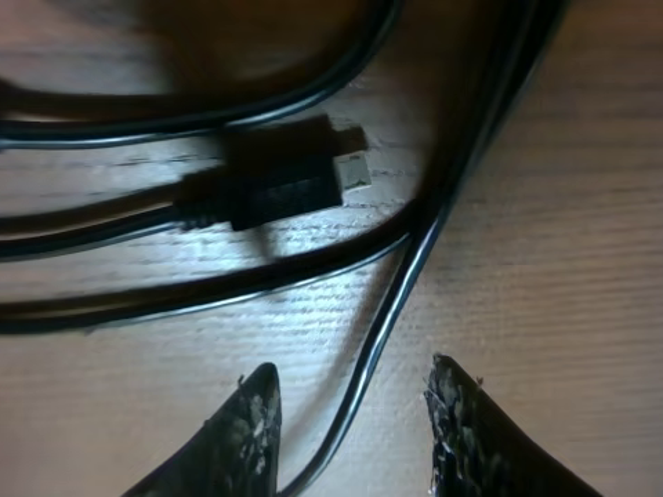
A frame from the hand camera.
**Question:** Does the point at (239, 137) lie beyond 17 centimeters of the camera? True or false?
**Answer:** false

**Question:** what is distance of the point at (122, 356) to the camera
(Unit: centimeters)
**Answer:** 11.5

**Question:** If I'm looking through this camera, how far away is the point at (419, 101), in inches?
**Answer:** 3.1

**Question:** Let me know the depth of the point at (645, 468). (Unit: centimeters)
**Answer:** 17.8

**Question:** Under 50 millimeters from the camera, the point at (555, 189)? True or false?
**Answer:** false

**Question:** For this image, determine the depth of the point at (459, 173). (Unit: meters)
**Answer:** 0.088

